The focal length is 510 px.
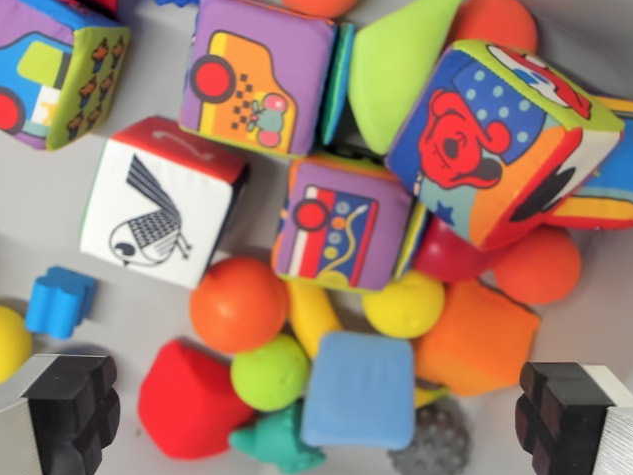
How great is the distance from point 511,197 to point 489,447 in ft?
0.875

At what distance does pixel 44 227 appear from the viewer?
0.397 metres

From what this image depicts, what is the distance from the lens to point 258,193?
387 mm

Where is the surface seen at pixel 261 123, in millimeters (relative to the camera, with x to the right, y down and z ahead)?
(-32, -66, 294)

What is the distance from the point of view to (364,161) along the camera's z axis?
0.341 m

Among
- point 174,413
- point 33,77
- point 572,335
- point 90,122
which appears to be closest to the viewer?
point 33,77

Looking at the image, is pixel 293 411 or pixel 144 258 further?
pixel 293 411

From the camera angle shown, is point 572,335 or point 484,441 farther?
point 484,441

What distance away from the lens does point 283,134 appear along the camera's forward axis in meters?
0.296

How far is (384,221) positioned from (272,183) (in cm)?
10.4

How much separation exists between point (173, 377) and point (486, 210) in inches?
11.11

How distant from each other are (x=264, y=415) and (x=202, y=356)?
8.0cm

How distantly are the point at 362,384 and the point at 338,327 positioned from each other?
0.053 metres

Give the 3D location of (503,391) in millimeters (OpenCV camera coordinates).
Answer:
(157, 129, 424)

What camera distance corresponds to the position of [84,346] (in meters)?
0.433

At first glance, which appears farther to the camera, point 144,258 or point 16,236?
point 16,236

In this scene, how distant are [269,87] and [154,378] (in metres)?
0.263

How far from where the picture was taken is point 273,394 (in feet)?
1.276

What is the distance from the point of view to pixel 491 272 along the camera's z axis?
15.97 inches

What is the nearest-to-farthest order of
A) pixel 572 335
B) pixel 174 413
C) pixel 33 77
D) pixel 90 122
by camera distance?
pixel 33 77 < pixel 90 122 < pixel 572 335 < pixel 174 413

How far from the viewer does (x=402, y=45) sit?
0.280 m

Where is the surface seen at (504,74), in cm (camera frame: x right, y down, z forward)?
(9.0, -7.8, 24.4)

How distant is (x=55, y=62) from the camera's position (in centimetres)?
29.1
